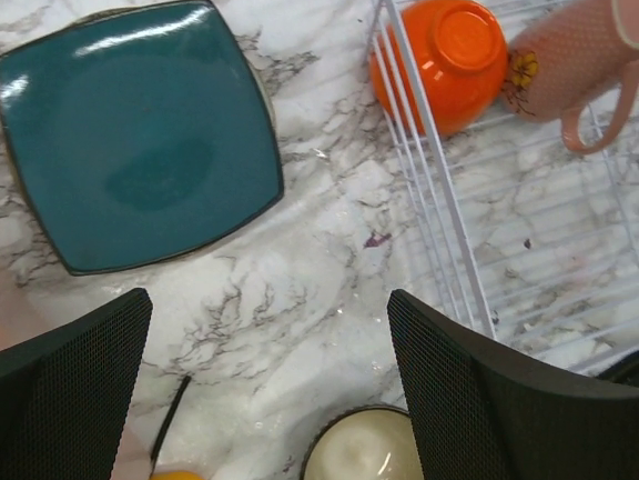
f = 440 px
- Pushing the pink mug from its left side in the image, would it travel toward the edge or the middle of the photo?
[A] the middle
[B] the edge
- [B] the edge
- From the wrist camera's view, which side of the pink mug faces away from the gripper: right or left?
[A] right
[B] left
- [A] right
